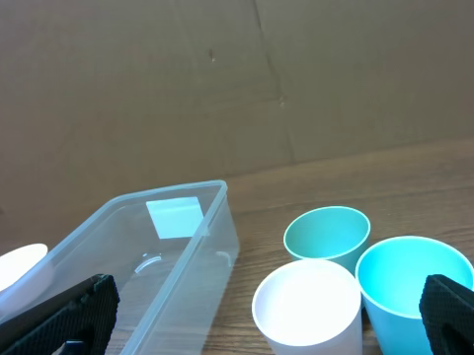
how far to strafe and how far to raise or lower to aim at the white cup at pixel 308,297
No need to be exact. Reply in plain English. 32 mm right and 109 mm down.
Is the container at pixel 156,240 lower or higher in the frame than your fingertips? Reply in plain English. In the frame, the container at pixel 156,240 appears higher than the fingertips.
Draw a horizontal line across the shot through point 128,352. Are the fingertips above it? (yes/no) Yes.
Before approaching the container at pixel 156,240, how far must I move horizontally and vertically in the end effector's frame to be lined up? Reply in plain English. Move the gripper 161 mm left and 210 mm down.
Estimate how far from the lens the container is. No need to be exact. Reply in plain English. Somewhere near 470 mm.
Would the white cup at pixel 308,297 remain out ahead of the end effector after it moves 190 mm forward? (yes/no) No.
